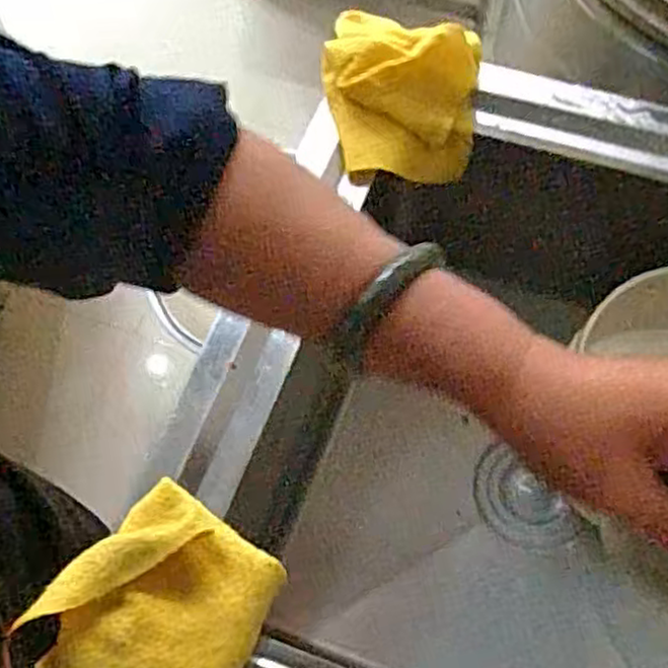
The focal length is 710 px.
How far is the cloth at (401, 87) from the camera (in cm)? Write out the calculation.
Edge pixels: (359, 10), (359, 184)
True size ≈ 15.5 cm
Apparent size = 184 - 10 = 174 px
Depth = focal length · true size / apparent size = 710 · 15.5 / 174 = 63.2 cm
